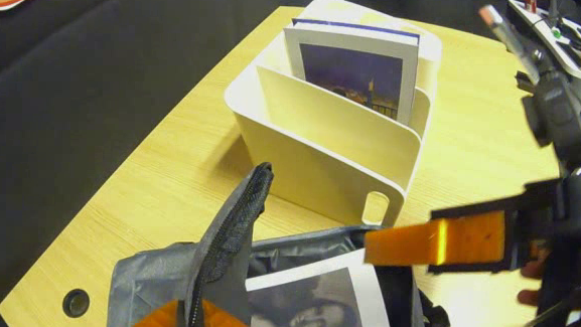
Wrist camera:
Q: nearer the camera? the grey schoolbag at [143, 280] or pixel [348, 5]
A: grey schoolbag at [143, 280]
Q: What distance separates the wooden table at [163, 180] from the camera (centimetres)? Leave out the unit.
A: 55.0
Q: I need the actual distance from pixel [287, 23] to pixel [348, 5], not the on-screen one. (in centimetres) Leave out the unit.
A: 36.4
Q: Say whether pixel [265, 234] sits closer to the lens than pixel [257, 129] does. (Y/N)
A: N.
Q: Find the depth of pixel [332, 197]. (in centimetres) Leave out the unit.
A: 42.9
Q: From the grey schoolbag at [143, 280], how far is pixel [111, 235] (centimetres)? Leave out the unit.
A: 14.7
